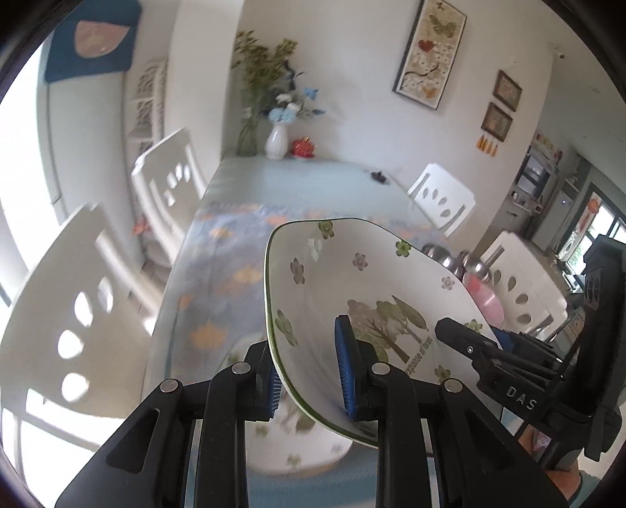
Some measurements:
### Where in the image do you see a white square plate, and how far from the camera (in inches)?
(352, 281), 6.9 inches

### distance camera the point at (262, 192)
In inches, please.
Close to 27.2 inches.

### Answer this for the image: the point at (141, 344) closer to the camera than the point at (447, 389)?
no

